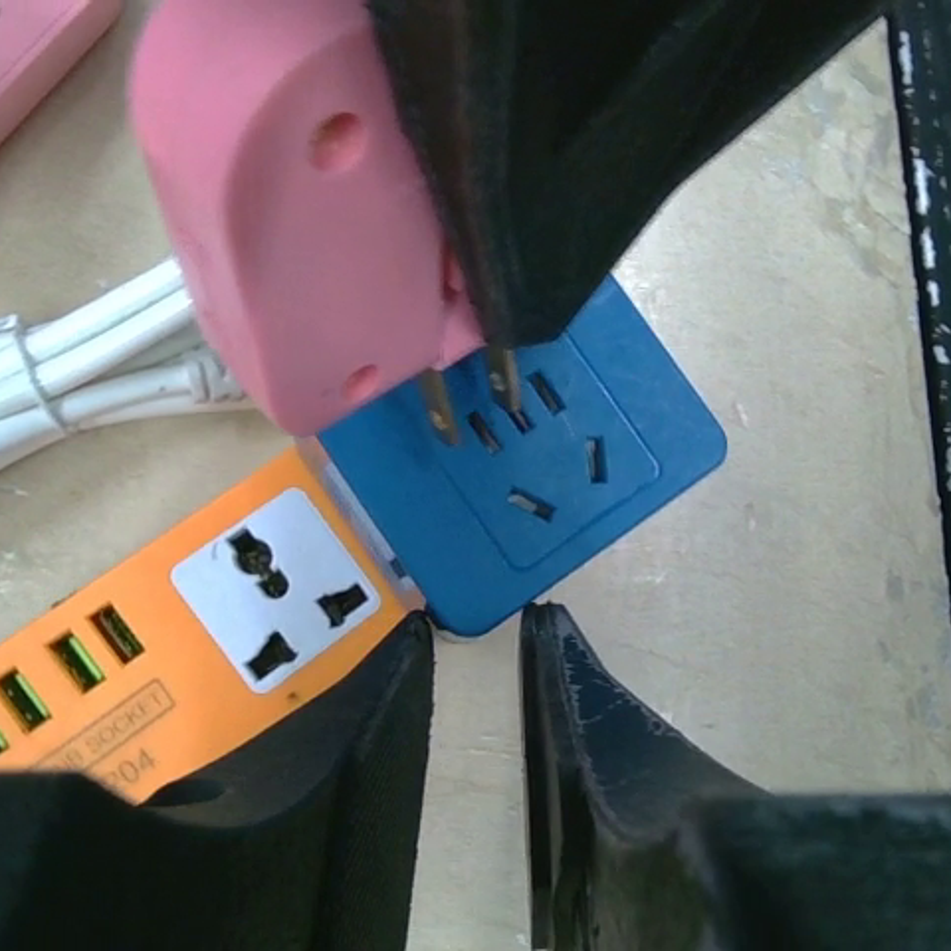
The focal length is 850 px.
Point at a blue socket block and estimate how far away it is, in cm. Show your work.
Pixel: (500, 506)
Edges: (389, 542), (668, 357)
Apparent span = sqrt((668 - 389)**2 + (542 - 357)**2) = 335 px
Physical span ~ 5.7 cm
Distance = focal length * physical span / apparent span = 850 * 5.7 / 335 = 14.5 cm
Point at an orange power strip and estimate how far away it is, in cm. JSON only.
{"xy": [238, 615], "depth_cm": 18.2}
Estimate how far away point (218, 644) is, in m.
0.180
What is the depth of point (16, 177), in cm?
21.9
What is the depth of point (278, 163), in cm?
7.3
